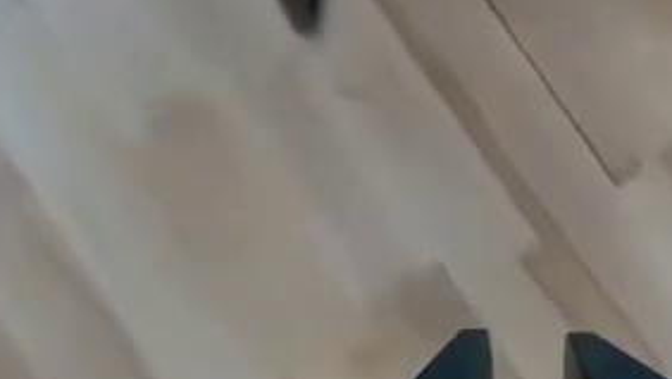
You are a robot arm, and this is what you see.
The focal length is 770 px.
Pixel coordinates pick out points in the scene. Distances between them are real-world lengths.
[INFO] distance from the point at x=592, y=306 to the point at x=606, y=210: 4.5 cm
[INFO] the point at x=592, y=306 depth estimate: 34.4 cm
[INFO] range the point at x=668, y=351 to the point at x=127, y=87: 28.1 cm
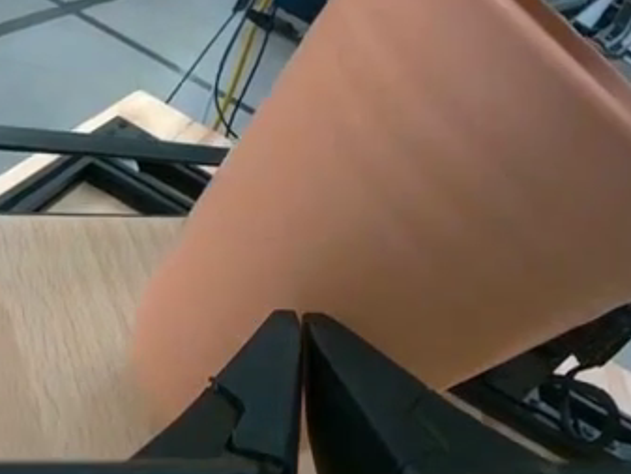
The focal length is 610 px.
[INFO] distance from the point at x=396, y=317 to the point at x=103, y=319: 10.8 cm
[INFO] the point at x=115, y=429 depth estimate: 15.6 cm
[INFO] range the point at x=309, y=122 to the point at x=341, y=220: 1.8 cm
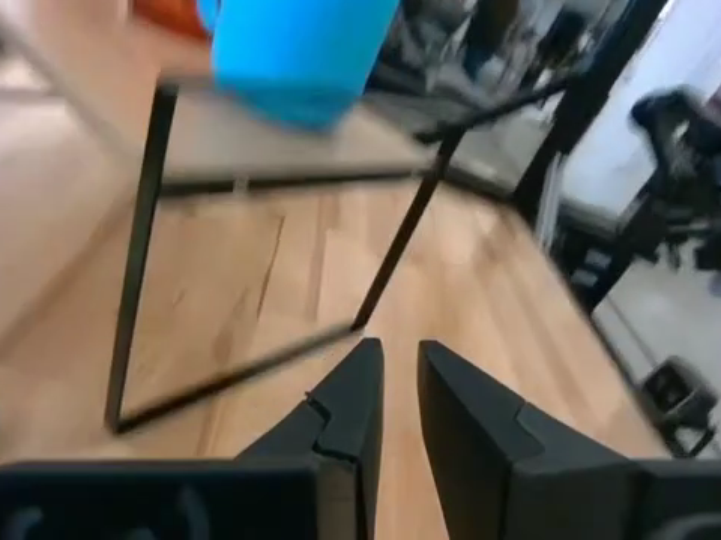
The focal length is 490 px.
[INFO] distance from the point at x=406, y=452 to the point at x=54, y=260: 26.8 cm
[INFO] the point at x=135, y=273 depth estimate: 17.7 cm
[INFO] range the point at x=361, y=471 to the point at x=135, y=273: 14.5 cm
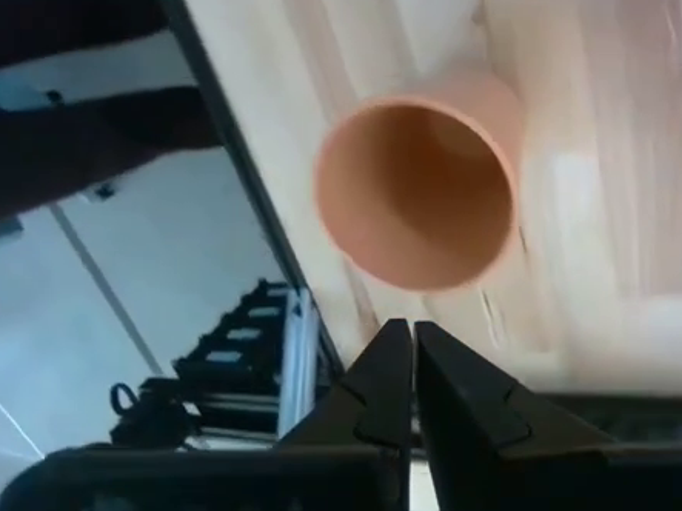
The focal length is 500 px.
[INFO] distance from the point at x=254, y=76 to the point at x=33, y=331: 282.3 cm
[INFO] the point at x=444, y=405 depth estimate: 8.1 cm
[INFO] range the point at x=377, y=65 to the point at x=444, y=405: 26.0 cm
